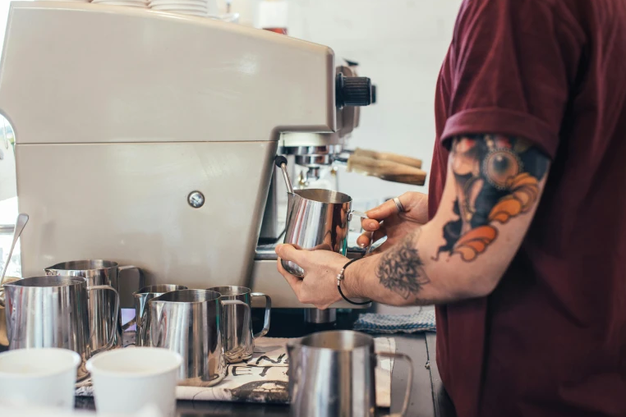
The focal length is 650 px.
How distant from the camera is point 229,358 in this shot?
1.03 m

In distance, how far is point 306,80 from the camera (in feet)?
3.63

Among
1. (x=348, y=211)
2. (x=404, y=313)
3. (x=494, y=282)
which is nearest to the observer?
(x=494, y=282)

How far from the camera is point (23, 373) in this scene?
69 centimetres

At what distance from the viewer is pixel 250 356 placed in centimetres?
106

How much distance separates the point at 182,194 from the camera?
1166 mm

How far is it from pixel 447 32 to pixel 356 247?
2183 millimetres

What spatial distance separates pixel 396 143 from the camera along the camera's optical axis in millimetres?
3205

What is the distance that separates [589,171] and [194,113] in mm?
667

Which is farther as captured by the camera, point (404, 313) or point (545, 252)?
point (404, 313)

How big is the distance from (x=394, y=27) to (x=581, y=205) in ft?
8.38

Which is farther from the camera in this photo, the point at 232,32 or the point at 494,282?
the point at 232,32

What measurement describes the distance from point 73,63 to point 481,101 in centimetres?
76

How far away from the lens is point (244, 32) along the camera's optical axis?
3.67ft

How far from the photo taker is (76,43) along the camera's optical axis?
1145 mm

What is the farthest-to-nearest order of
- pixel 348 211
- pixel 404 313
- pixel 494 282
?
1. pixel 404 313
2. pixel 348 211
3. pixel 494 282

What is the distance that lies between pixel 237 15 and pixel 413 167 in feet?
2.27

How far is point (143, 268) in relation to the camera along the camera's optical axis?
3.88 feet

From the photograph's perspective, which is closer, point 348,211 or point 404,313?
point 348,211

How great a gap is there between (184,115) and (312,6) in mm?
2267

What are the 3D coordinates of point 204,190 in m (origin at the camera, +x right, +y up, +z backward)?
(-0.19, 0.03, -1.16)

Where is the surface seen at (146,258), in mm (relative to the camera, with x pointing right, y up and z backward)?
(-302, -90, -1185)

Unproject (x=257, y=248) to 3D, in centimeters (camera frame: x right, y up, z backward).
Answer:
(-11, -8, -125)
